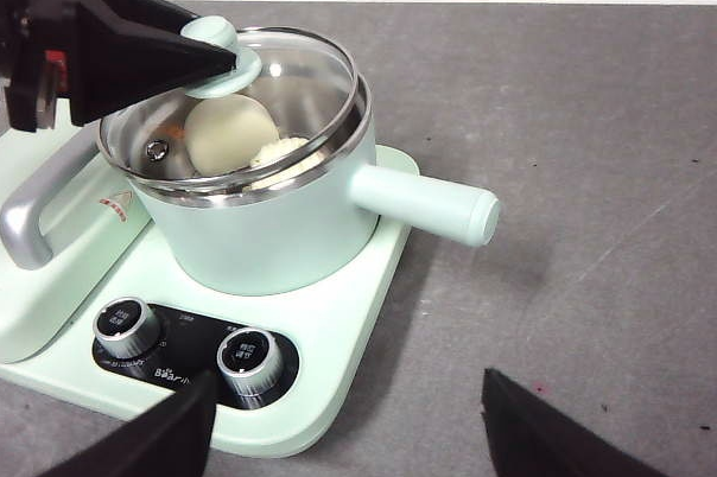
gripper line to the smooth cream-white block bun at (227, 128), vertical (wrist cam) (mm; count down as positive) = -25
the smooth cream-white block bun at (227, 128) side-to-side offset from the jaws (mm; positive means right) = -80
remaining end effector advance to the pot at (270, 227) (mm) = 179
L/R of the pot at (270, 227) w.r.t. gripper = left
